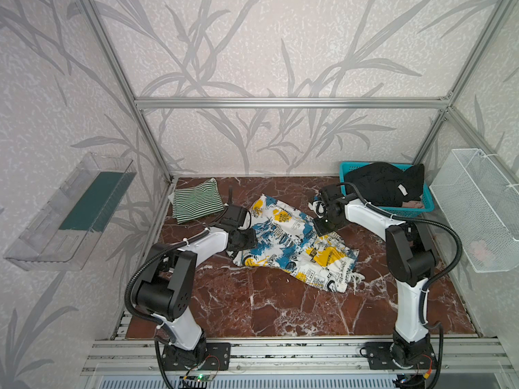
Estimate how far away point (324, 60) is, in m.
0.875
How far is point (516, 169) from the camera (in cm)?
72.6
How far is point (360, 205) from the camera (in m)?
0.697
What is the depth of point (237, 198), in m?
1.156
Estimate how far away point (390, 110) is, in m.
1.031
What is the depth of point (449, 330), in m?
0.804
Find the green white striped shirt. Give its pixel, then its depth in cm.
(190, 203), 110.3 cm
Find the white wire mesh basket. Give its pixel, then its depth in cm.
(489, 235), 78.5 cm
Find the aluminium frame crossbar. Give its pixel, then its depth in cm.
(141, 102), 95.7 cm
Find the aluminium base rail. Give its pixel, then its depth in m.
(108, 356), 0.763 m
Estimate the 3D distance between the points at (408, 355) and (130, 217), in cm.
102.2
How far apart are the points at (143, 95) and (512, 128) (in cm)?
123.0
